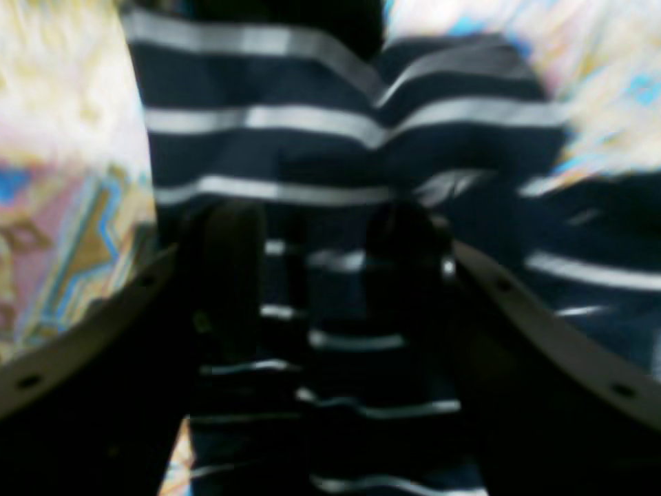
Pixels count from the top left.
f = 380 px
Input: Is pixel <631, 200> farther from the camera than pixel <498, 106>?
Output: yes
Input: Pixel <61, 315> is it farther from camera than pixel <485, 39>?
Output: no
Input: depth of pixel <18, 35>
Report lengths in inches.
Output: 5
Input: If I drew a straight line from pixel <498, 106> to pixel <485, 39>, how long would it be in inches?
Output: 2
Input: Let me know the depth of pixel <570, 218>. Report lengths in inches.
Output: 7
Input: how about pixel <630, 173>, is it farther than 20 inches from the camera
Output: no
